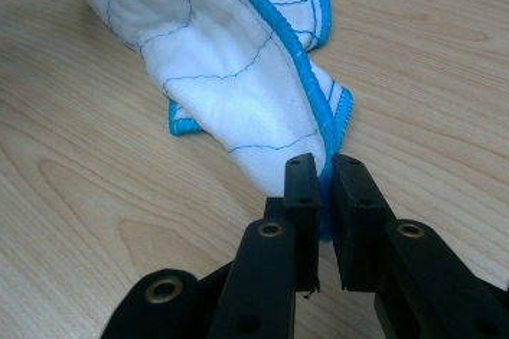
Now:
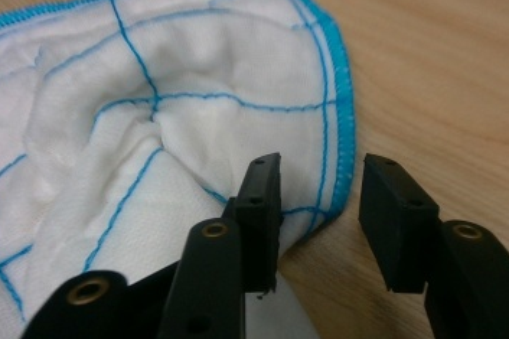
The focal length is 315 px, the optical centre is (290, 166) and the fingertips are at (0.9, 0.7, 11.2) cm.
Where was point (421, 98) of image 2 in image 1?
[367, 2]
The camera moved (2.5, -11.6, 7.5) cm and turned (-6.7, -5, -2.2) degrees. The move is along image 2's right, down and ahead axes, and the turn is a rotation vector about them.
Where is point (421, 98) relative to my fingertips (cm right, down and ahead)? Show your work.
Match in image 1: (367, 2)
Lens distortion: small
Corrected for the turn = (367, 2) rotated by (6.7, 5, 2.2) degrees = (411, -50)
Shift in y = -50 - 98 = -148 px
Pixels from centre = -50 - 166 = -216 px
Depth = (focal length · move down - pixels from centre · move ahead) / shift = (315 · (-11.6) - (-216) · 7.5) / (-148) = (-3654 - (-1620)) / (-148) = -2034 / (-148) = 13.7 cm
Right of the camera = (x - centre x) · depth / focal length = (421 - 290) · 13.7 / 315 = 5.7 cm
Down from the camera = (y - centre y) · depth / focal length = (98 - 166) · 13.7 / 315 = -3.0 cm
Offset = (right, down, depth) - fingertips = (5.7, -3.0, 13.7) - (0.9, 0.7, 11.2) = (4.8, -3.7, 2.5) cm
Would the fingertips close on that exact spot? no
